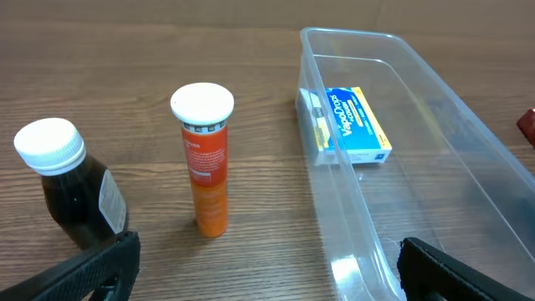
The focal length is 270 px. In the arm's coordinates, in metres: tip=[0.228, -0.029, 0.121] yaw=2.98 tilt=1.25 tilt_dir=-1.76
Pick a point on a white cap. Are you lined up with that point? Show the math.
White cap: pixel (48, 141)
Going straight down, the gripper lands: below the picture
Offset right in the picture: about -0.120 m
Offset up in the picture: about 0.065 m
Picture right, in the arm's axes = (cos(yaw), sin(yaw)) = (cos(2.98), sin(2.98)) = (-0.987, 0.161)
Picture up, in the arm's axes = (-sin(yaw), cos(yaw)) = (-0.161, -0.987)
Move = offset right * picture right + offset up * picture up = -0.120 * (-0.987, 0.161) + 0.065 * (-0.161, -0.987) = (0.108, -0.083) m
New position = tip + move = (0.228, -0.029) + (0.108, -0.083) = (0.336, -0.112) m
Length of the move = sqrt(0.108^2 + (-0.083)^2) = 0.136 m
Lined up (within 0.02 m)? 0.136 >= 0.02, so no
